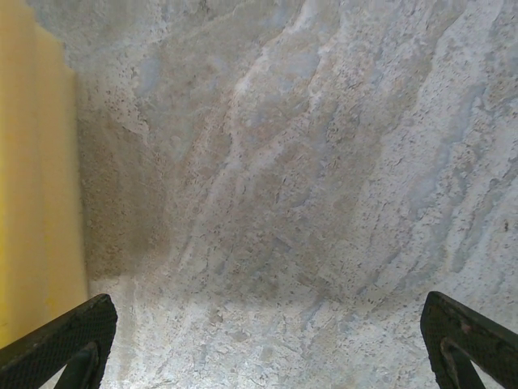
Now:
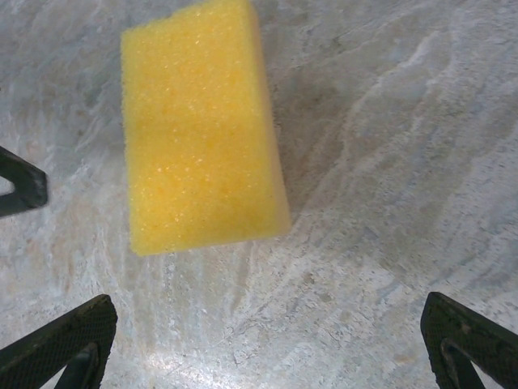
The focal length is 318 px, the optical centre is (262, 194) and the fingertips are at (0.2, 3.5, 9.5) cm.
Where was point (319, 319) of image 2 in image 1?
[236, 365]
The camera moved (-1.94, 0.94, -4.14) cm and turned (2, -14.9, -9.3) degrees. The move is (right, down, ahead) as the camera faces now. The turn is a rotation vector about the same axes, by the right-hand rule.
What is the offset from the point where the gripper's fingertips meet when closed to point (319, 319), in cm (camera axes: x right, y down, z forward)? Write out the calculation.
Match in image 1: (236, 365)
Lens distortion: small
Corrected for the turn = (236, 365) rotated by (-2, 14.9, 9.3) degrees = (290, 380)
Disparity in y = 380 − 319 = 61 px
Pixels from centre = 380 − 194 = 186 px
Depth = (focal length × move down − pixels from centre × move ahead) ÷ disparity = (318 × 0.94 − 186 × (-4.14)) ÷ 61 = (298.92 − (-770.04)) ÷ 61 = 1068.96 ÷ 61 = 17.5 cm
Right of the camera = (x − centre x) × depth ÷ focal length = (319 − 262) × 17.5 ÷ 318 = 3.1 cm
Down from the camera = (y − centre y) × depth ÷ focal length = (319 − 194) × 17.5 ÷ 318 = 6.9 cm
Offset = (right, down, depth) − fingertips = (3.1, 6.9, 17.5) − (0.2, 3.5, 9.5) = (2.9, 3.4, 8.0) cm
Would closing now pinch that exact spot? no
